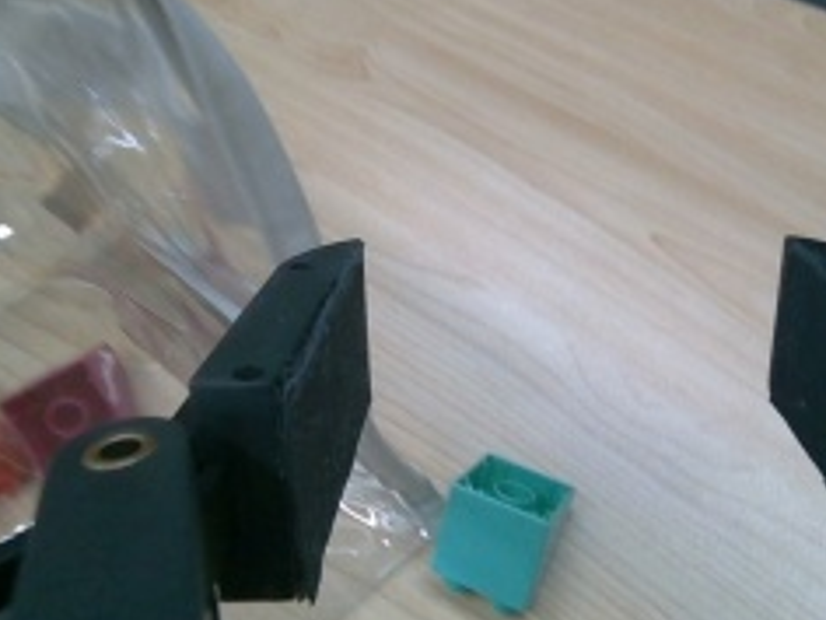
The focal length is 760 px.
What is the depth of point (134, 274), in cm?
31.7
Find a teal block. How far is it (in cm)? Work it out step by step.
Position in the image: (509, 502)
Edges: (474, 588), (522, 468)
Span in the image = √((522 − 474)² + (588 − 468)²) = 129 px
Real span ≈ 3.9 cm
Distance = focal length × real span / span in the image = 760 × 3.9 / 129 = 23.0 cm
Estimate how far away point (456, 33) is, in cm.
40.8
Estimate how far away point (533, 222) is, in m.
0.323
